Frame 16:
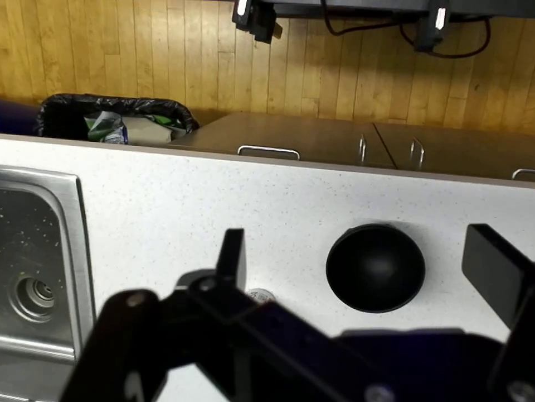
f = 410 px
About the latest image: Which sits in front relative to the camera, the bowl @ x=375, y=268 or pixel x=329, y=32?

bowl @ x=375, y=268

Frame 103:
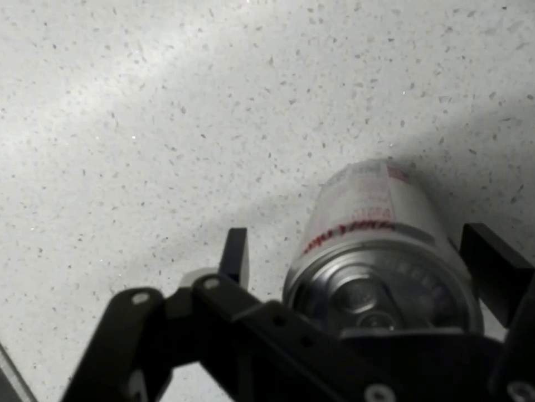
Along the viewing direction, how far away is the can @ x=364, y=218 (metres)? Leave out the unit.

0.12

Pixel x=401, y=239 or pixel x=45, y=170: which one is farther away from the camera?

pixel x=45, y=170

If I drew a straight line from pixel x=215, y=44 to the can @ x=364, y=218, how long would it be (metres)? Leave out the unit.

0.12

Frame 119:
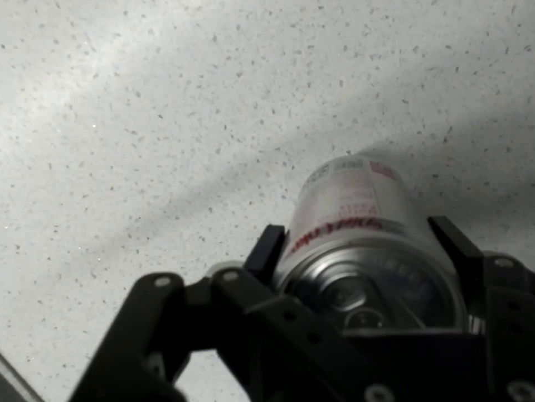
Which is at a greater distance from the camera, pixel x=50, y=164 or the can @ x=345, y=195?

pixel x=50, y=164

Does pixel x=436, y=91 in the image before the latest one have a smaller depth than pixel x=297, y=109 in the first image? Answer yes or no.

yes

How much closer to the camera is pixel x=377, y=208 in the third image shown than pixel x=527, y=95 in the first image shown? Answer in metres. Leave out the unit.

1.07

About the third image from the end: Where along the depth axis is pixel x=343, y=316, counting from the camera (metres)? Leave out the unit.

0.60

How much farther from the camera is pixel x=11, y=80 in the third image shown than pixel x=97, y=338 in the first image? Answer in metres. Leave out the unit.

0.13

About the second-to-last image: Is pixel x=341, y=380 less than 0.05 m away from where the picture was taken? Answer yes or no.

no

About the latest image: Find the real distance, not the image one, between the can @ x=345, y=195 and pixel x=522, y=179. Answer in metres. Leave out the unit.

0.13

